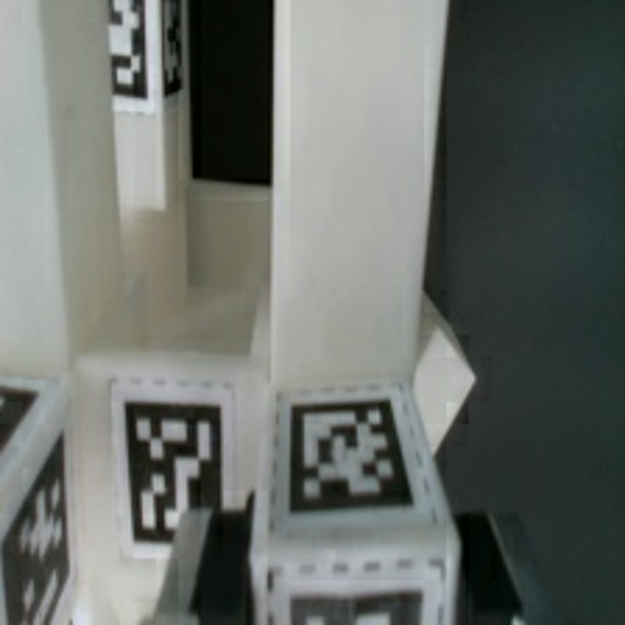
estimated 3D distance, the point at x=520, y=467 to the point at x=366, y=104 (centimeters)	16.9
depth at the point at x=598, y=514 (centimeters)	22.4
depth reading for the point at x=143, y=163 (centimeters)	16.7
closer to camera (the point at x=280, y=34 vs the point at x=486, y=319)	point at x=280, y=34
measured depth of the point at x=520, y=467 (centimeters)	21.7
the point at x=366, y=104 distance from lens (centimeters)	9.0
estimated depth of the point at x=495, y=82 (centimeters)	18.0
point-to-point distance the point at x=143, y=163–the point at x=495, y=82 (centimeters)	14.1
